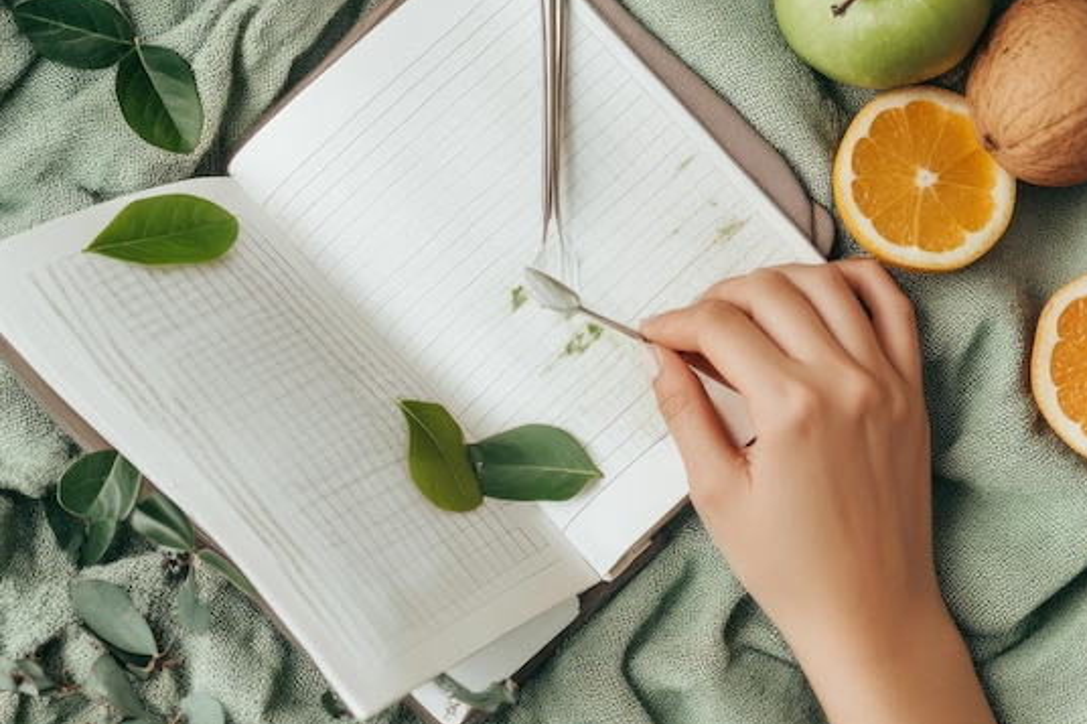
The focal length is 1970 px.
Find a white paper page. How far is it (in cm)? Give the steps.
Location: (475, 209)
Endpoints: (378, 27), (682, 495)
Size in the image = √((682 − 378)² + (495 − 27)²) = 558 px
True size ≈ 19.8 cm
Distance = focal length × true size / size in the image = 1970 × 19.8 / 558 = 69.9 cm
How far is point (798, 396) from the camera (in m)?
0.633
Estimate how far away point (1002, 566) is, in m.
0.685
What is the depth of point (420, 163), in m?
0.698
